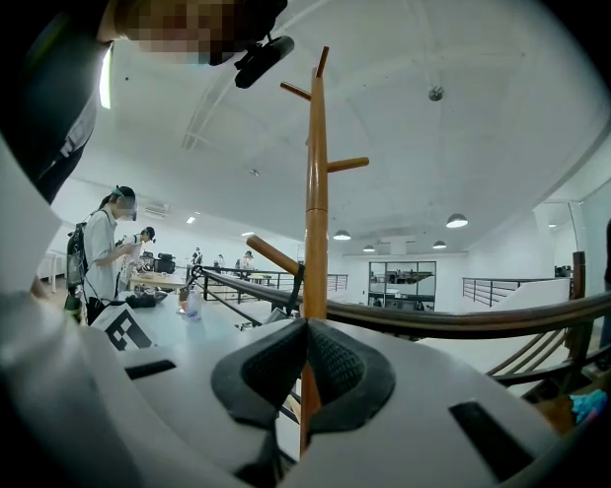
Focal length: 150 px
- more distant of the surface at (256,291) / the surface at (401,143): the surface at (401,143)
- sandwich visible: no
- distance camera to the surface at (259,142): 259 cm
- pole (x, y): (316,189)
